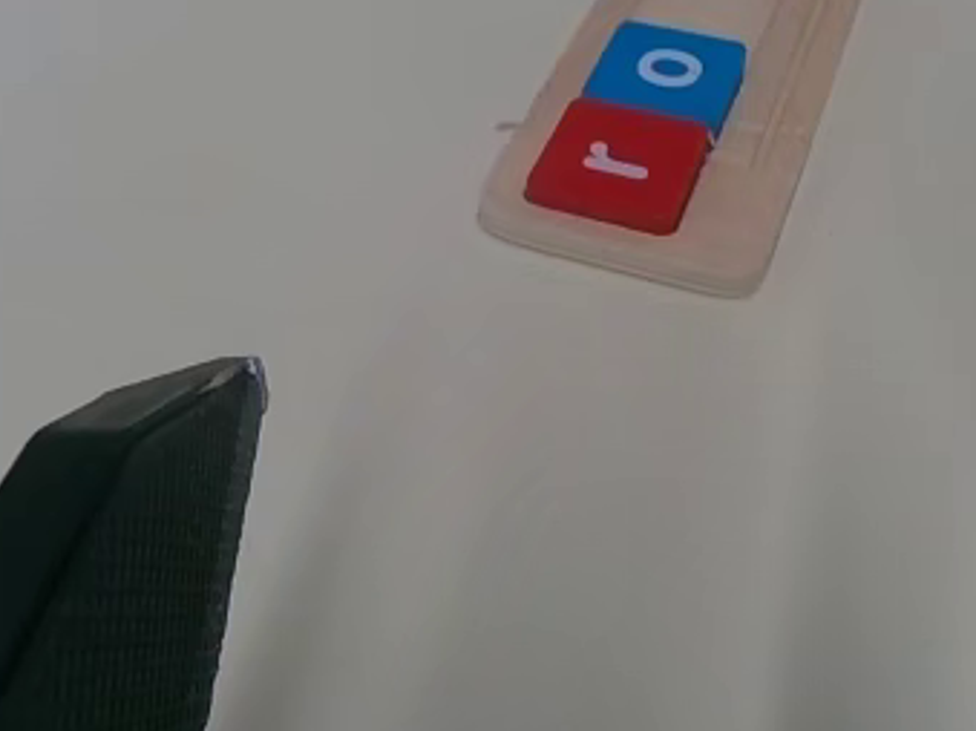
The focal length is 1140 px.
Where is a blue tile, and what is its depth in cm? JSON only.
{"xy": [654, 67], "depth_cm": 23.9}
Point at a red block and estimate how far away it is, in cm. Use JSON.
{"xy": [617, 165], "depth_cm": 21.9}
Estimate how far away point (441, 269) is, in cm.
21.4
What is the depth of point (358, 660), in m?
0.161
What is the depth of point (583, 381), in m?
0.195
